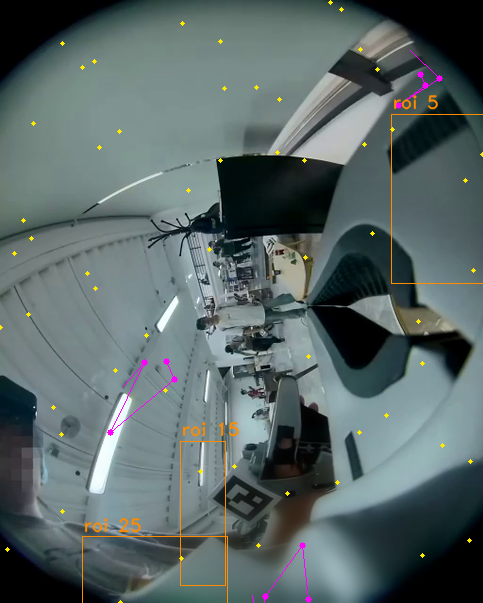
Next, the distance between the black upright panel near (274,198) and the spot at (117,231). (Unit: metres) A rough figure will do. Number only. 2.0
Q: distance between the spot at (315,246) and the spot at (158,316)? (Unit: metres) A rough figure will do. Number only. 2.9
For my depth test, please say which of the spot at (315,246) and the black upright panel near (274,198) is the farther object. spot at (315,246)
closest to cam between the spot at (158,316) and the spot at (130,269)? spot at (130,269)
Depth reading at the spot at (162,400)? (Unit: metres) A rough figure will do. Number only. 2.1
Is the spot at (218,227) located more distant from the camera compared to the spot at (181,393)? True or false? False.
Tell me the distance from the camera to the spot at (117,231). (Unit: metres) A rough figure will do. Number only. 1.4
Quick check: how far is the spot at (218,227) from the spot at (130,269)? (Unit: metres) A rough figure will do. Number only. 1.9
